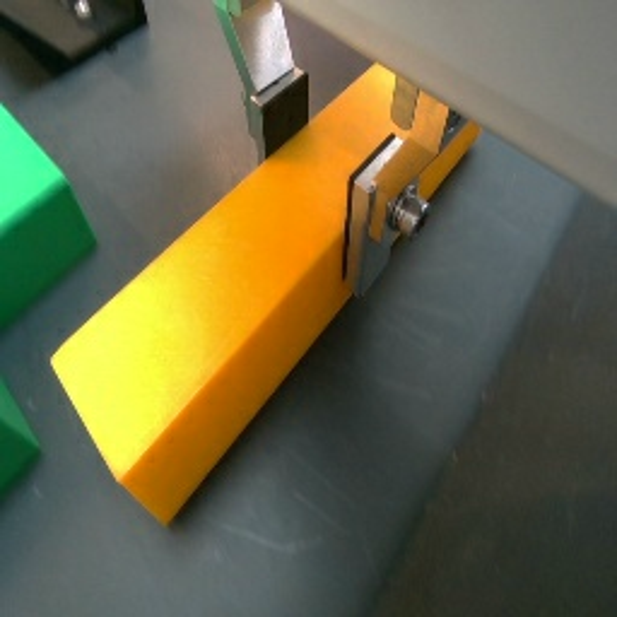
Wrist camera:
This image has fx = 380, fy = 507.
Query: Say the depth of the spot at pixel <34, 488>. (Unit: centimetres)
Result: 12.8 cm.
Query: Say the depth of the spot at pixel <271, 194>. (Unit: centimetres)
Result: 12.4 cm.
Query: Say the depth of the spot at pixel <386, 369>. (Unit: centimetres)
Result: 14.6 cm.
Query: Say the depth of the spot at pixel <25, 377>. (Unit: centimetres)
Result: 14.6 cm.
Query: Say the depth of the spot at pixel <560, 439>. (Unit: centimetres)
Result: 10.2 cm.
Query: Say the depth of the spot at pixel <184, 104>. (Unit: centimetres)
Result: 21.9 cm.
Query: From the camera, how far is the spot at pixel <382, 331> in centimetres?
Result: 15.3 cm.
